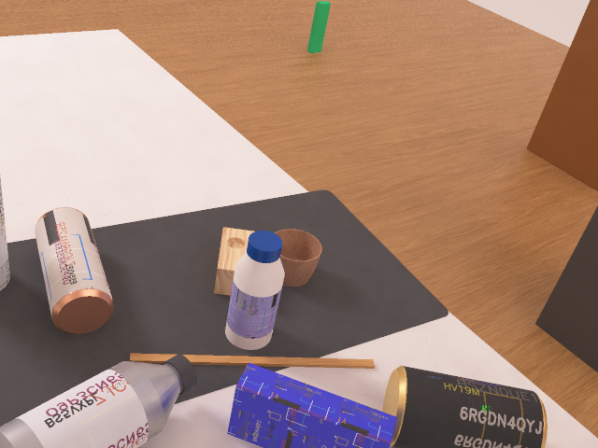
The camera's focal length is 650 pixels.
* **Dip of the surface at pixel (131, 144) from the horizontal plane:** 0°
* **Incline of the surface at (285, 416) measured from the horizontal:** 90°
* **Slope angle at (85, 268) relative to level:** 15°
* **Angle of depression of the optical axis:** 34°
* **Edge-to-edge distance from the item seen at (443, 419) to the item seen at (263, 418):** 0.5 centimeters
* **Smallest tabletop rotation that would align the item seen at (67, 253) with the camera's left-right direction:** 66°
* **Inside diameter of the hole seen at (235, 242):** 1.9 centimeters
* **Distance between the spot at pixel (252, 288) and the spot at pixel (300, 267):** 11.5 centimeters
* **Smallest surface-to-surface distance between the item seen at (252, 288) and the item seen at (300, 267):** 5.6 centimeters
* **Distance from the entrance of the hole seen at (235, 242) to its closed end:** 0.6 centimeters
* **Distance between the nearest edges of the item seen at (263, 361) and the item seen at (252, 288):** 1.1 centimeters
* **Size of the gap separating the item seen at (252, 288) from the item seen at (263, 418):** 7.0 centimeters
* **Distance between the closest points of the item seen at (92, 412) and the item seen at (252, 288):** 7.4 centimeters
